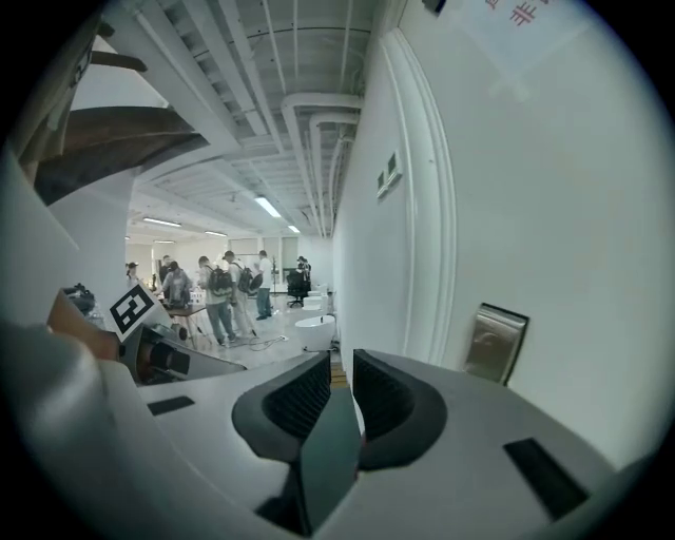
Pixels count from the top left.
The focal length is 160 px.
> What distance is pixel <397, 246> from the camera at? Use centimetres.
45.2
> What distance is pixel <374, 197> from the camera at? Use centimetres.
65.5
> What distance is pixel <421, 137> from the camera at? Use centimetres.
25.5
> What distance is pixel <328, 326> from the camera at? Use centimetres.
249.4
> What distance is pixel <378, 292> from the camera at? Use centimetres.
63.7
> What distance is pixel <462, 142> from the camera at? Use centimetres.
17.5
